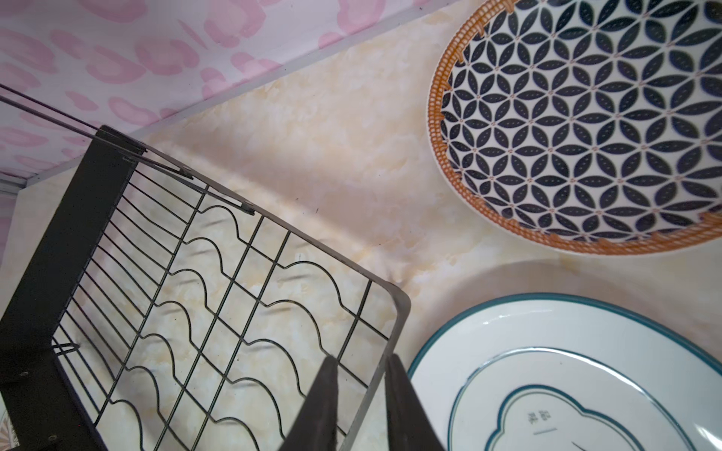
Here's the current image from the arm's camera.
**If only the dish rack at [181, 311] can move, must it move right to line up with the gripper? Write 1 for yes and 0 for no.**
1

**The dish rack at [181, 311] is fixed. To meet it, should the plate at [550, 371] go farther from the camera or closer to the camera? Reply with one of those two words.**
farther

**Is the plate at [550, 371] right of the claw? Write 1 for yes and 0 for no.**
1

